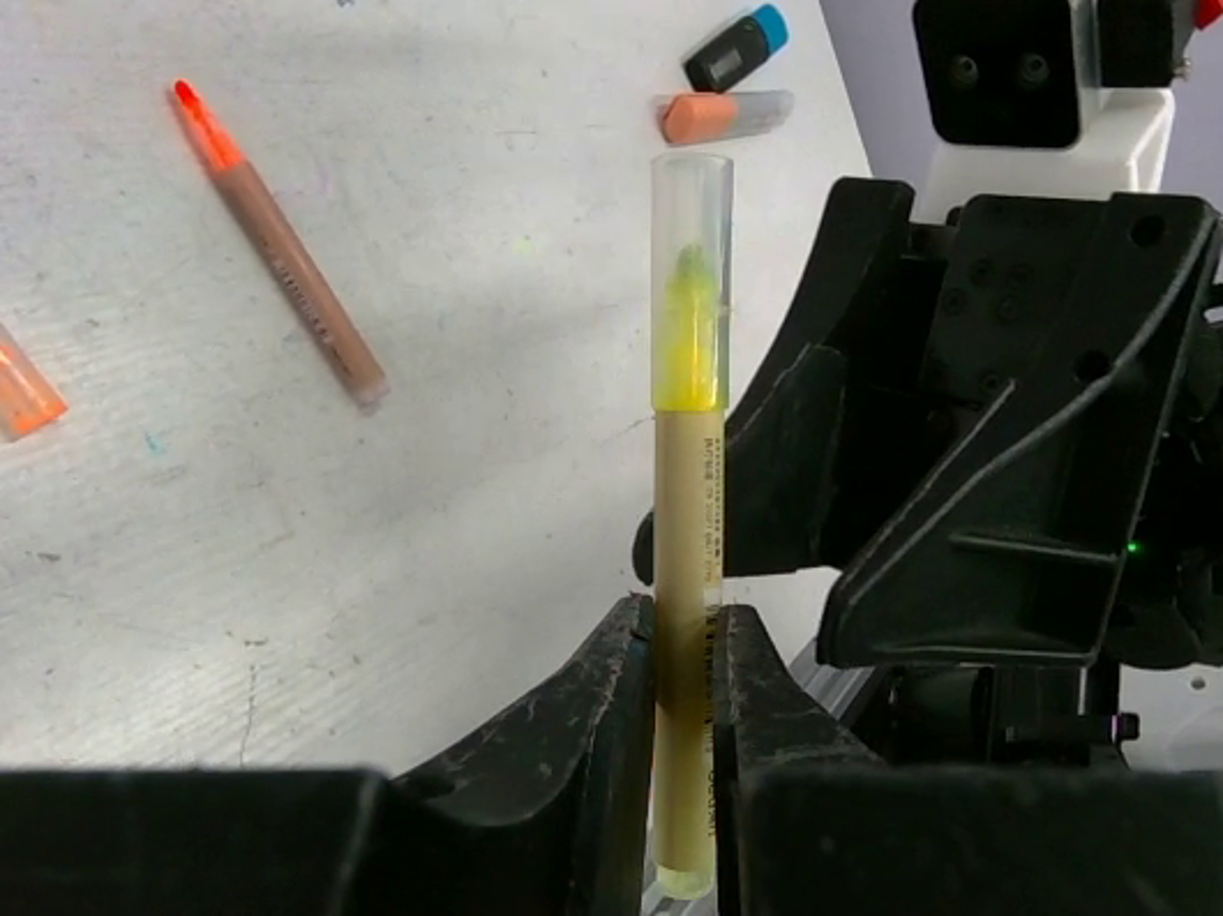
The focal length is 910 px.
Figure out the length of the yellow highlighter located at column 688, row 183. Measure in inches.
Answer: I'd put the yellow highlighter located at column 688, row 183 at 4.7in.
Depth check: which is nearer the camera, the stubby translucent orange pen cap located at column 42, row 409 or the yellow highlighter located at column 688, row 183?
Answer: The yellow highlighter, by the look of it.
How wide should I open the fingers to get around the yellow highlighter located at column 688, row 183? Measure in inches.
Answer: Somewhere near 0.4in.
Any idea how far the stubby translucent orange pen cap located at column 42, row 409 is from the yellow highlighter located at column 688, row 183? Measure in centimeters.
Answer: Looks like 19.0cm.
